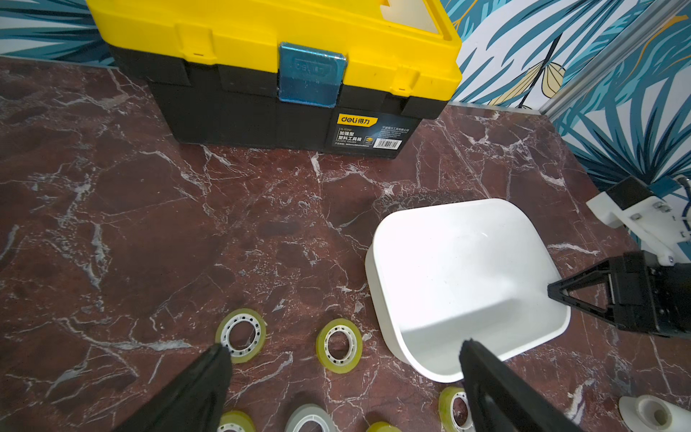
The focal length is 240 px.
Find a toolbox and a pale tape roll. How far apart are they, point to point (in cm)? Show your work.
Toolbox: pixel (322, 75), depth ≈ 25.0 cm
Pale tape roll: pixel (308, 413), depth ≈ 22.2 cm
Offset in the image plane ≈ 30.5 cm
Depth offset = 25.0 - 22.2 = 2.8 cm
Straight-line distance = sqrt(offset in the image plane^2 + depth offset^2) = sqrt(30.5^2 + 2.8^2) = 30.6 cm
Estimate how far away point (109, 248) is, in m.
0.252
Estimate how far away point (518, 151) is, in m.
0.532
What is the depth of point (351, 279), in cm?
30.6
